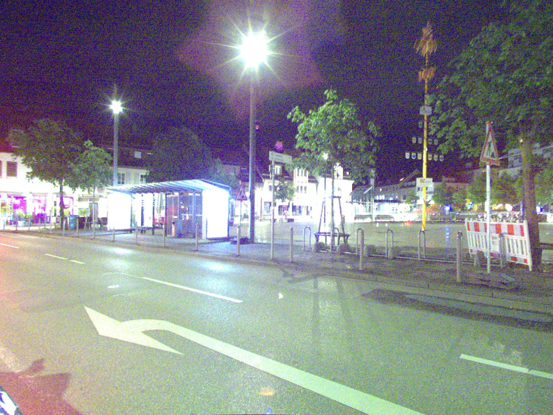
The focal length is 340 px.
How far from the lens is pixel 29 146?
24.2 m

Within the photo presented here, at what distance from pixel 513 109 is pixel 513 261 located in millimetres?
3542

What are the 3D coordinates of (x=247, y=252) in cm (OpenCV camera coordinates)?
(-95, 144, 1123)

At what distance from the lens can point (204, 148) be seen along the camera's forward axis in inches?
1369

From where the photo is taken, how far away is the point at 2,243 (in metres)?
14.7

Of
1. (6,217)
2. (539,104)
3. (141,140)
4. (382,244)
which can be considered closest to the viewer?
(539,104)

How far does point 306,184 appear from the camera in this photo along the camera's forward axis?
58.8m

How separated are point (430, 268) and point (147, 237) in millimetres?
14267

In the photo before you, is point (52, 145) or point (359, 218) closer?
point (52, 145)

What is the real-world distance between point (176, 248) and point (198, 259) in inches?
105

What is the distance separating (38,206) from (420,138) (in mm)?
40338

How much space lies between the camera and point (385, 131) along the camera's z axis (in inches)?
466

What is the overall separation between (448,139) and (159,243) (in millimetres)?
11448

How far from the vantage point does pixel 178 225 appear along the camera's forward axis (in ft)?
55.0

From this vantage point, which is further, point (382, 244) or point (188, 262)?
point (382, 244)

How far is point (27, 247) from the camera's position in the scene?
43.0 feet

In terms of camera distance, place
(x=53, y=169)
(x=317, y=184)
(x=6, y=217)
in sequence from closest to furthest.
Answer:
(x=53, y=169) < (x=6, y=217) < (x=317, y=184)

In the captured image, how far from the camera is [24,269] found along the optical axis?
26.8ft

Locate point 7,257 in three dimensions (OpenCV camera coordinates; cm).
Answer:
(-853, 154, 1048)

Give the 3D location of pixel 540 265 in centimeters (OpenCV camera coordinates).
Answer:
(615, 131, 842)

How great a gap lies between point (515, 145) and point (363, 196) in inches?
1499

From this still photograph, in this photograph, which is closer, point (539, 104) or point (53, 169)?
point (539, 104)

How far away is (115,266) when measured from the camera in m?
8.70
